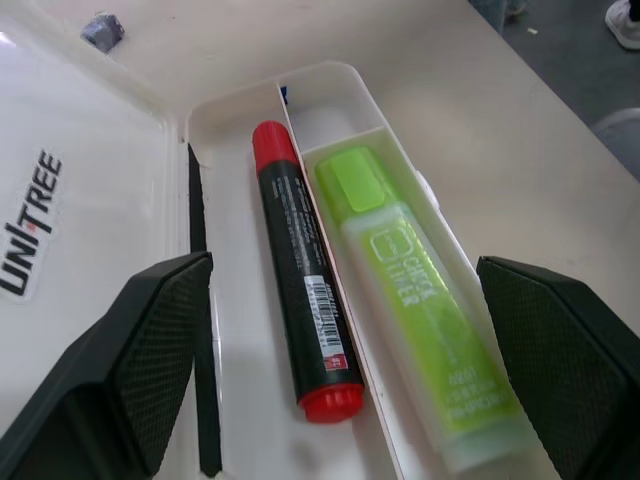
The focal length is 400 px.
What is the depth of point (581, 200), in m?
0.145
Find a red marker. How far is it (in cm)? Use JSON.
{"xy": [303, 302], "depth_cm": 11.8}
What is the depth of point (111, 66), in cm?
16.9
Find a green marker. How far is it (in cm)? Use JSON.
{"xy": [420, 300], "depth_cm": 11.3}
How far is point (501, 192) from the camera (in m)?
0.154
